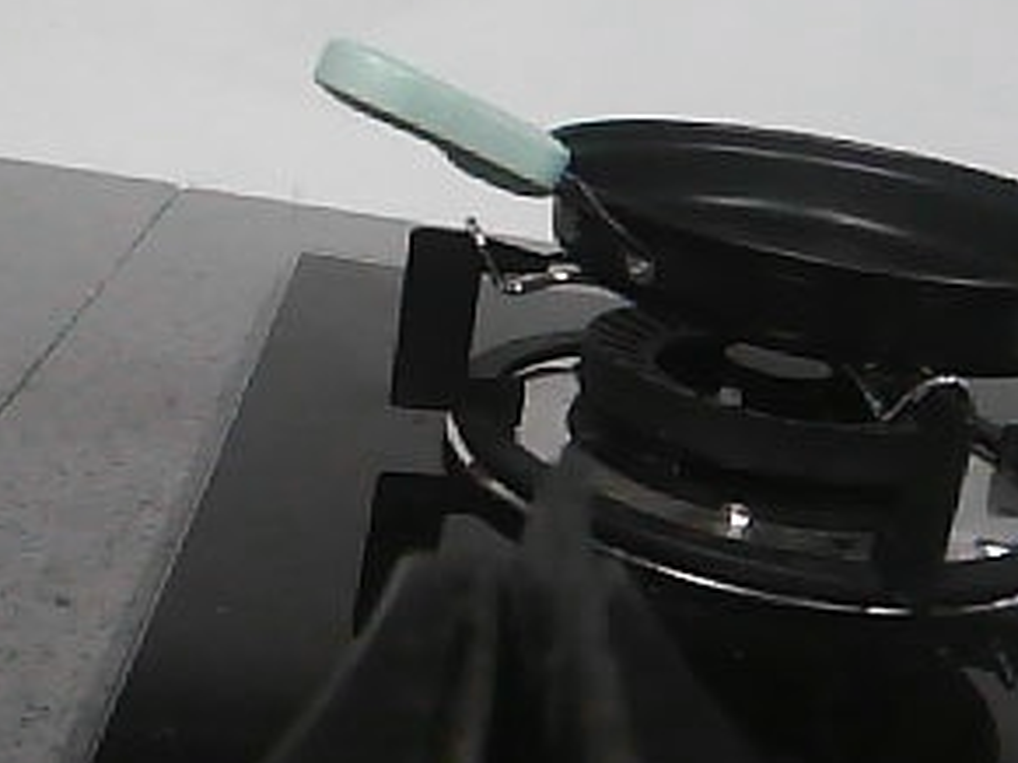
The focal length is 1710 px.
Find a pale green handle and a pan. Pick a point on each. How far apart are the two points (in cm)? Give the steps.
Pale green handle: pixel (498, 145), depth ≈ 37.9 cm
Pan: pixel (809, 208), depth ≈ 53.8 cm
Gap across the image ≈ 9.5 cm
Depth gap = 53.8 - 37.9 = 15.9 cm
Distance = √(gap across the image² + depth gap²) = √(9.5² + 15.9²) = 18.5 cm
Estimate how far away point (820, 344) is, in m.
0.396
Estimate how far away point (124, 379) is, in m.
0.500
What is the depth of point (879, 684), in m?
0.378
